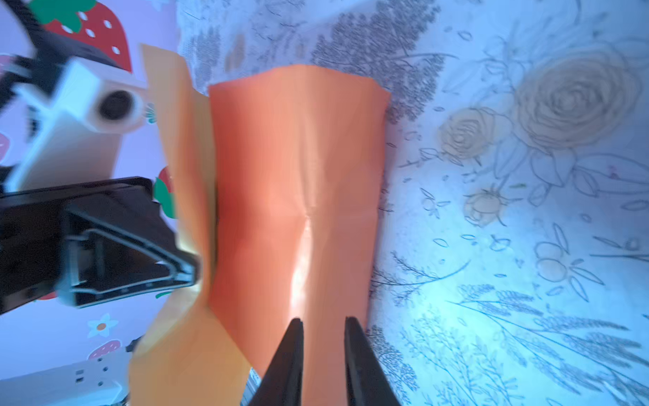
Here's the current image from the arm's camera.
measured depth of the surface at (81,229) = 131mm
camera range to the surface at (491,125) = 128mm
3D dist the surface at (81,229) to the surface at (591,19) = 263mm
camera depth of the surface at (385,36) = 170mm
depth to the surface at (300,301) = 137mm
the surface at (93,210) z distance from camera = 131mm
